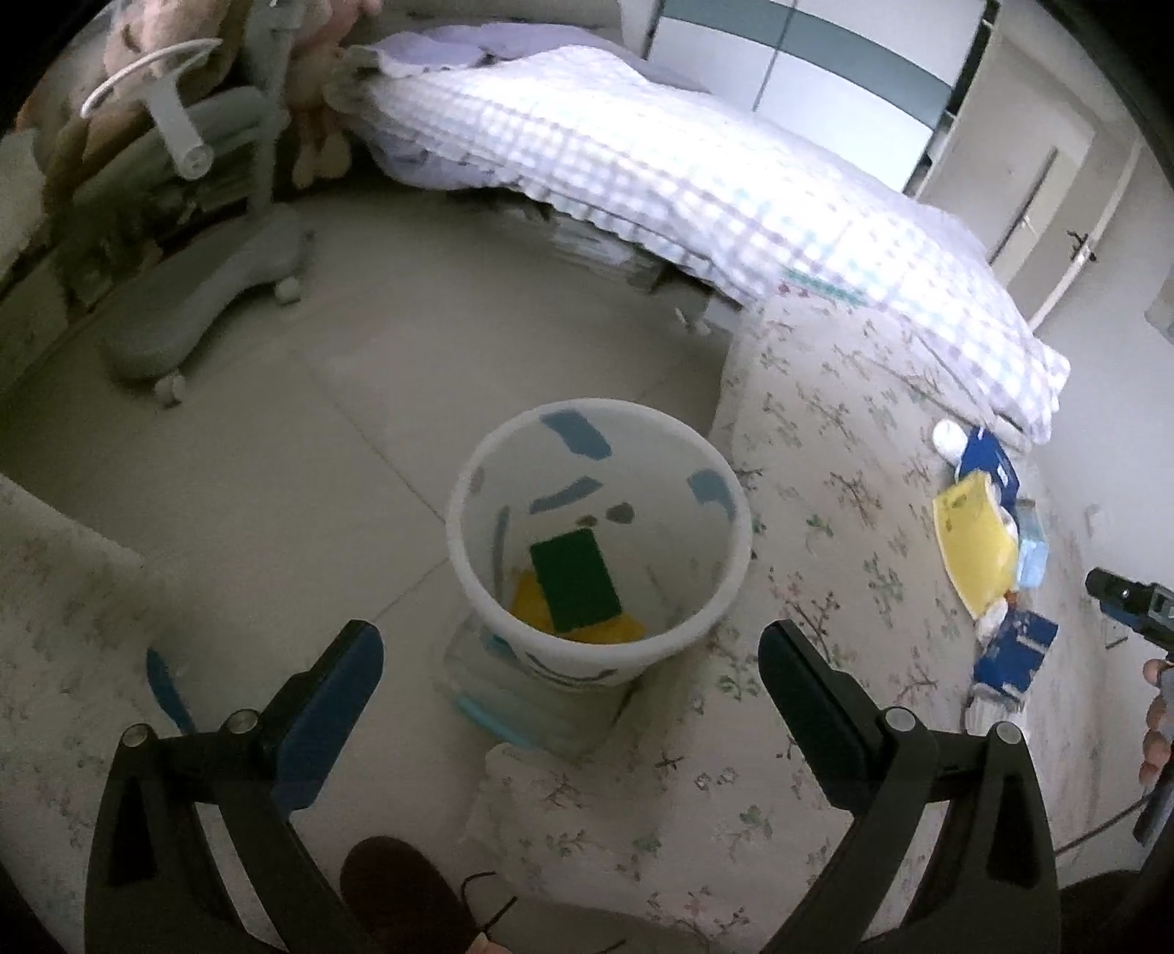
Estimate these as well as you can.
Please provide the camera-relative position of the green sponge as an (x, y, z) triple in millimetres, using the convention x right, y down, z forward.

[-5, 60, 386]

